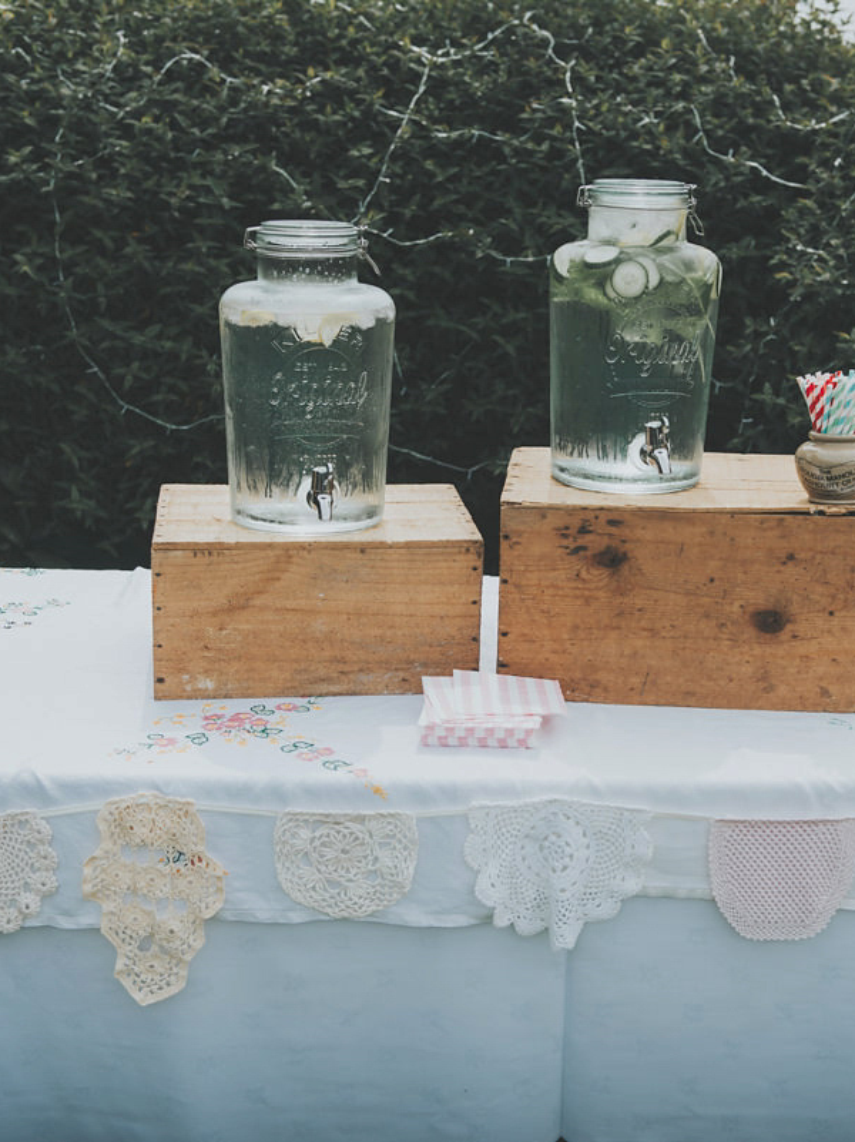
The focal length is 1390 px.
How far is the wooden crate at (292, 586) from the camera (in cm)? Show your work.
Edges: (152, 590), (481, 590)
Actual span ≈ 38.5 cm
Span in the image = 481 − 152 = 329 px
Distance from the camera = focal length × actual span / span in the image = 1390 × 38.5 / 329 = 162.7 cm
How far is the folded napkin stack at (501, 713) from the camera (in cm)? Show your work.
Edges: (422, 708), (565, 710)
Actual span ≈ 15.7 cm
Span in the image = √((565 − 422)² + (710 − 708)²) = 143 px
Distance from the camera = focal length × actual span / span in the image = 1390 × 15.7 / 143 = 152.6 cm
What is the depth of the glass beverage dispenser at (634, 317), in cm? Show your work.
Edges: (634, 179), (634, 493)
Actual span ≈ 36.8 cm
Span in the image = 493 − 179 = 314 px
Distance from the camera = focal length × actual span / span in the image = 1390 × 36.8 / 314 = 162.9 cm
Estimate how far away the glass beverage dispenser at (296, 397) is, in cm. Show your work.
Edges: (305, 220), (305, 534)
Actual span ≈ 36.2 cm
Span in the image = 534 − 220 = 314 px
Distance from the camera = focal length × actual span / span in the image = 1390 × 36.2 / 314 = 160.2 cm
